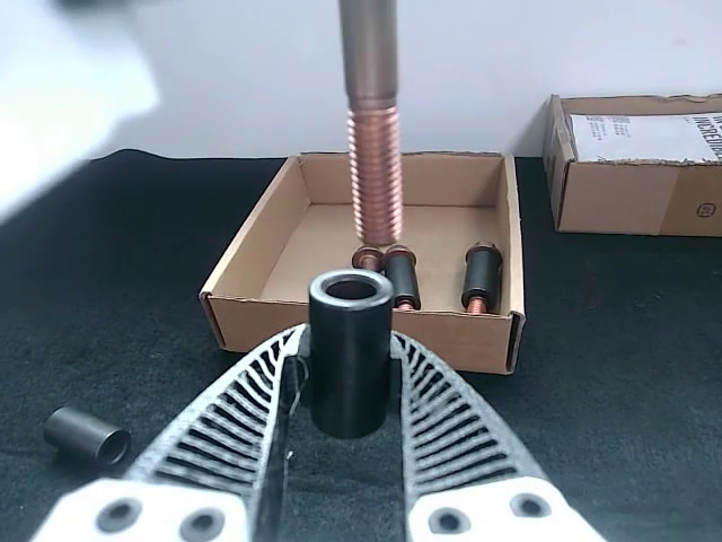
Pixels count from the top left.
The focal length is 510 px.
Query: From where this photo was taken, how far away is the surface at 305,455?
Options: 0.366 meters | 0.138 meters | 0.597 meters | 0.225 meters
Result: 0.225 meters
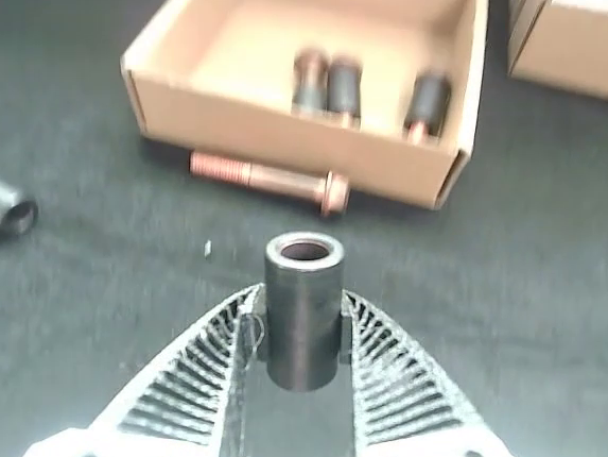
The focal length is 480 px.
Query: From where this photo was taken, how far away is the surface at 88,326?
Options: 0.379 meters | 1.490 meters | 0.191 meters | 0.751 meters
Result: 0.191 meters
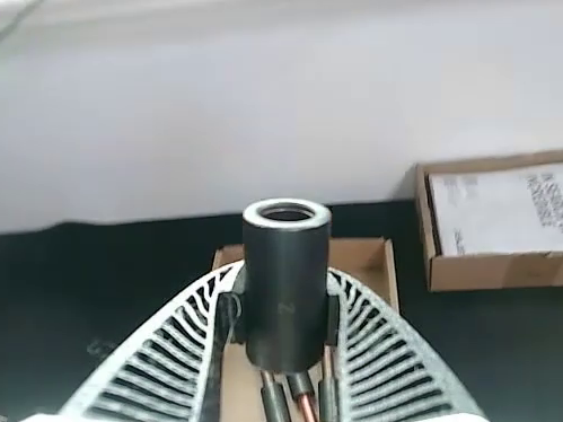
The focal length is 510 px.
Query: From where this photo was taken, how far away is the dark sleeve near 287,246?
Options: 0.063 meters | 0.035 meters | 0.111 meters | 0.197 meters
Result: 0.111 meters
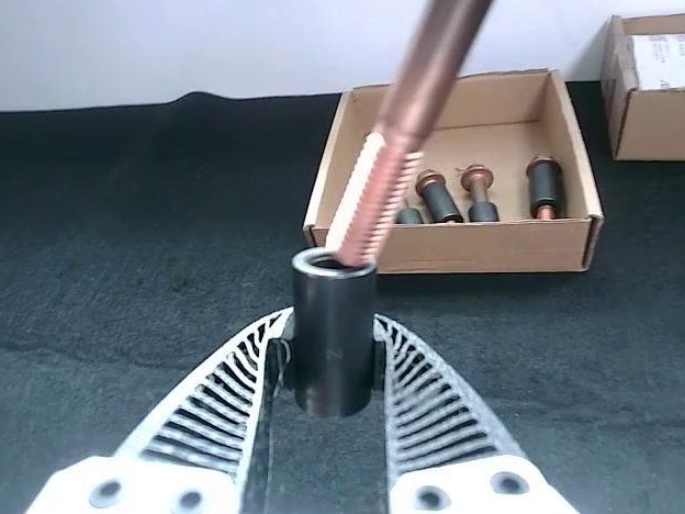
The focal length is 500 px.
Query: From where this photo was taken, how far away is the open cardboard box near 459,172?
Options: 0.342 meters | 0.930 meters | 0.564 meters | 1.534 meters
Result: 0.342 meters
